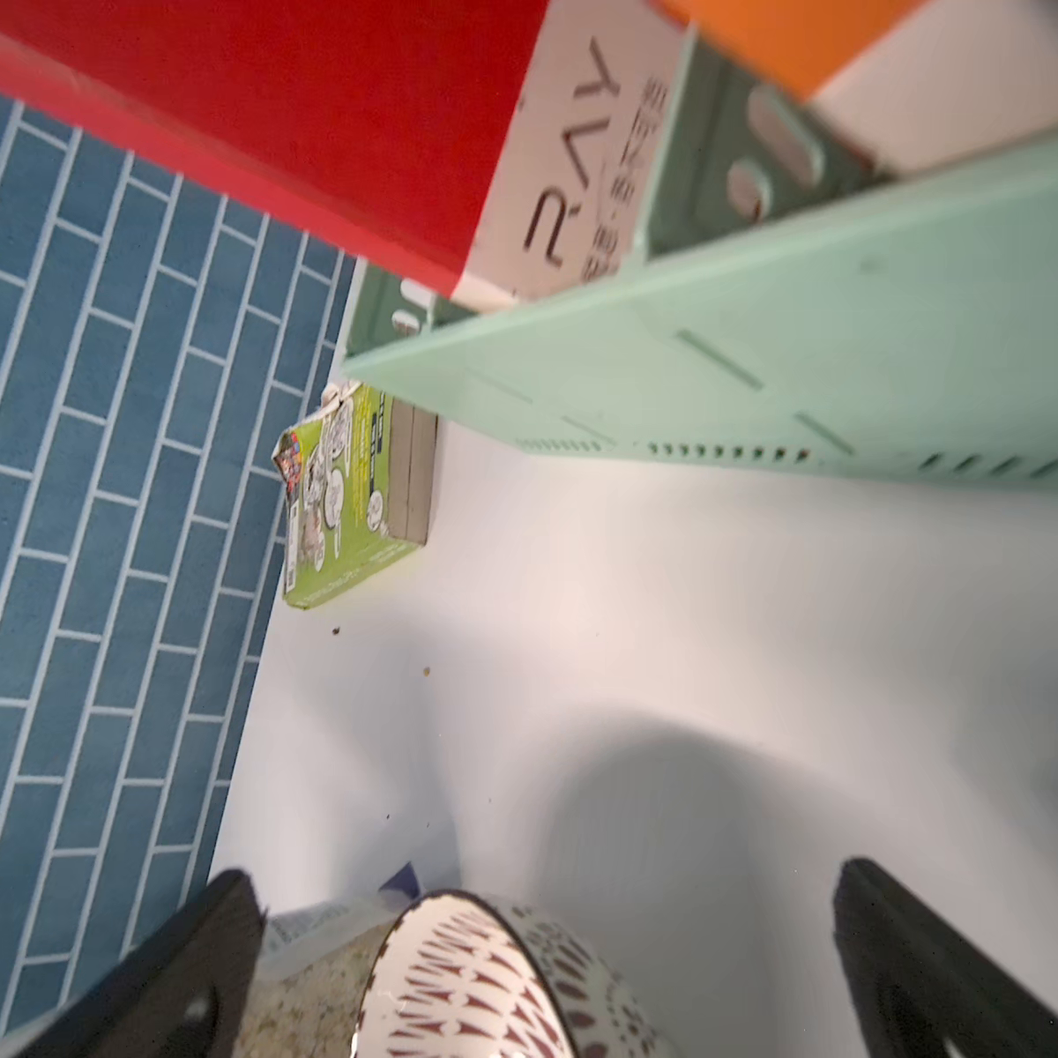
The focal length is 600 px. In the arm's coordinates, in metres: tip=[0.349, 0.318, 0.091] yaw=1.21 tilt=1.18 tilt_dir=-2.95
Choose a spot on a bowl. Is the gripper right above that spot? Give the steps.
Bowl: at (489, 982)
Going straight down, the gripper lands at: (795, 879)
Error right in the image ≈ -0.077 m
Error up in the image ≈ -0.026 m
Image right, in the arm's axes = (cos(yaw), sin(yaw)) = (cos(1.21), sin(1.21)) = (0.353, 0.936)
Image up, in the arm's axes = (-sin(yaw), cos(yaw)) = (-0.936, 0.353)
Move = error right × image right + error up × image up = -0.077 × (0.353, 0.936) + (-0.026) × (-0.936, 0.353) = (-0.003, -0.081) m
New position = tip + move = (0.349, 0.318) + (-0.003, -0.081) = (0.346, 0.237) m
Length of the move = √((-0.003)² + (-0.081)²) = 0.081 m
Lined up (within 0.02 m)? 0.081 ≥ 0.02, so no
